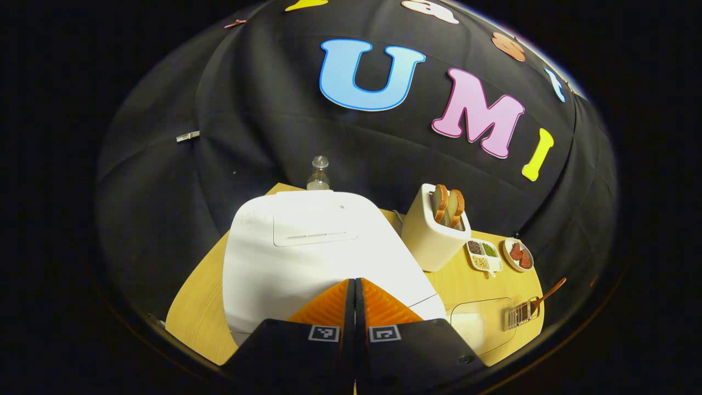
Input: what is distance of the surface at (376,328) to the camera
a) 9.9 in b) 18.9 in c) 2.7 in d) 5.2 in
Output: c
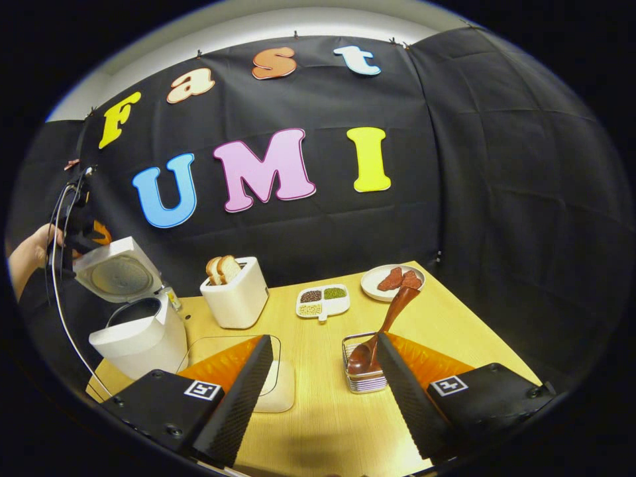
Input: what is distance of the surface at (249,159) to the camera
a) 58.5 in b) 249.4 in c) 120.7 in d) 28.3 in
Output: d
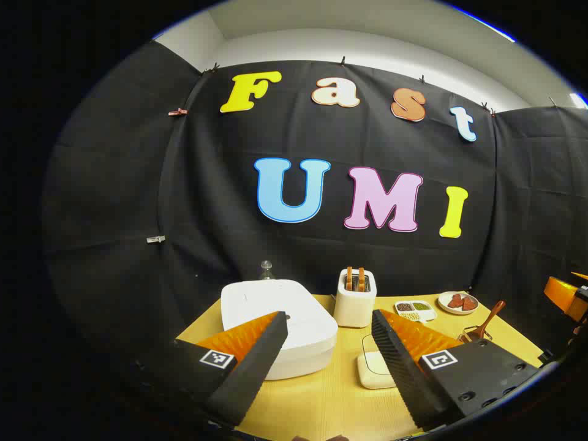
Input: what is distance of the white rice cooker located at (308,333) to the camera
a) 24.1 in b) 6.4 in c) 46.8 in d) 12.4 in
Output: d
